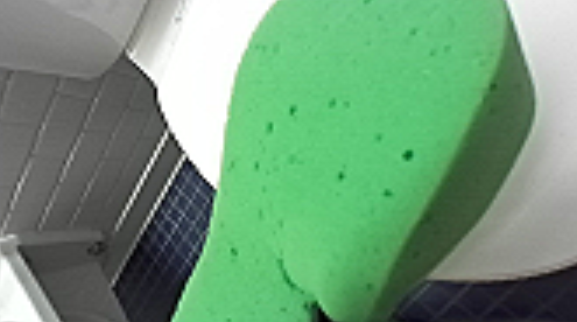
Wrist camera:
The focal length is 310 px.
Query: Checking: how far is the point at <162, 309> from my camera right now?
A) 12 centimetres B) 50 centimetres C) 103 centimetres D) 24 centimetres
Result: C
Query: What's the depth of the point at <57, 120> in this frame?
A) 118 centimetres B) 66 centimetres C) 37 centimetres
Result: B
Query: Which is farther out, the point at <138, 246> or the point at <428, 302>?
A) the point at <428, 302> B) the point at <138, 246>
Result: B
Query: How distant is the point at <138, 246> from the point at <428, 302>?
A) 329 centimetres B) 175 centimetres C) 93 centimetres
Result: C
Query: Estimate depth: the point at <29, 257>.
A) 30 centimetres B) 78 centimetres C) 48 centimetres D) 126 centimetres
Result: B
